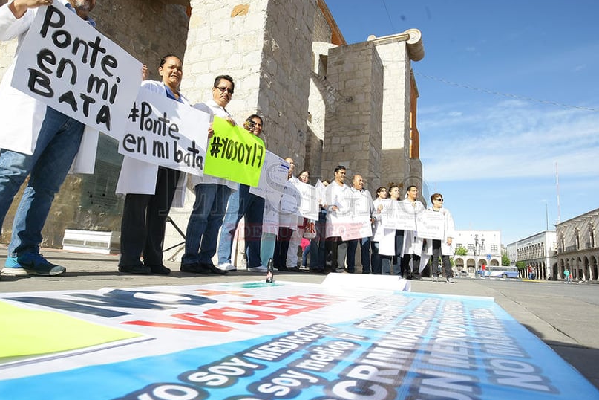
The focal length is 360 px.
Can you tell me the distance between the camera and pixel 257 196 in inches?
197

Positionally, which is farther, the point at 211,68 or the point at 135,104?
the point at 211,68

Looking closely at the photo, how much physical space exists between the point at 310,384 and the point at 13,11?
278 cm

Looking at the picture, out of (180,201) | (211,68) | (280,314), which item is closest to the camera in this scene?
(280,314)

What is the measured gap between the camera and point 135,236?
10.6 ft

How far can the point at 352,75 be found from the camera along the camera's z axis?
12399mm

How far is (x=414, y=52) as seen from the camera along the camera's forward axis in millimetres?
15212

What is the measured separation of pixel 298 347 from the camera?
96 centimetres

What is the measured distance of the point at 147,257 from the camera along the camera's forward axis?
3.48m

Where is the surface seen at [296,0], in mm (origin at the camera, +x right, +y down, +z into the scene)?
(-59, -3847, 6926)

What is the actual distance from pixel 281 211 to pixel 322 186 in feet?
4.21

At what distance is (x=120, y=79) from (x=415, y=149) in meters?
20.8

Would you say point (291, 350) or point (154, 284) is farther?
point (154, 284)

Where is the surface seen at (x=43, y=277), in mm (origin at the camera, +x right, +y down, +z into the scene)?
(-1700, 515, 2352)

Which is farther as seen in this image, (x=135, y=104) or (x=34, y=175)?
(x=135, y=104)

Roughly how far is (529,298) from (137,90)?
13.7 ft

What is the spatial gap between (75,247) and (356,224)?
17.3ft

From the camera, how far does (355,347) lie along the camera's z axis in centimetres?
100

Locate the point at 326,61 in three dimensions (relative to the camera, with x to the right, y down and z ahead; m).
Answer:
(1.04, -5.39, 13.98)

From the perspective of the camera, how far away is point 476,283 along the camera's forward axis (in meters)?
6.34

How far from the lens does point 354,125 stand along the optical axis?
12.0 m

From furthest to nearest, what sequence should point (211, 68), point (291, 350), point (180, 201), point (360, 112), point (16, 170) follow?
point (360, 112)
point (211, 68)
point (180, 201)
point (16, 170)
point (291, 350)

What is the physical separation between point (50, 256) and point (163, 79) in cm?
264
